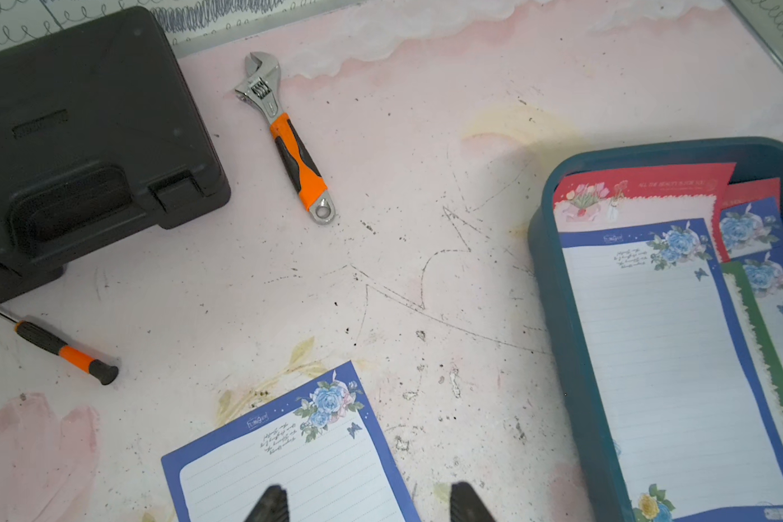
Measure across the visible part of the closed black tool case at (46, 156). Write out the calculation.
Real size: about 18.6 cm
Edges: (10, 47), (80, 257)
Apparent size = sqrt((80 - 10)^2 + (257 - 47)^2) = 221 px
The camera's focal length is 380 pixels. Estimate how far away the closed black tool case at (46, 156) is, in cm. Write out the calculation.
Distance from the camera = focal length * real size / apparent size = 380 * 18.6 / 221 = 32.0 cm
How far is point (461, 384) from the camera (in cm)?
32.7
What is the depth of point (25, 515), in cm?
28.9
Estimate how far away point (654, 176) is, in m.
0.338
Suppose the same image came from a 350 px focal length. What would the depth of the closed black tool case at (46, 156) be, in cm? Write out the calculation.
Distance from the camera = focal length * real size / apparent size = 350 * 18.6 / 221 = 29.5 cm
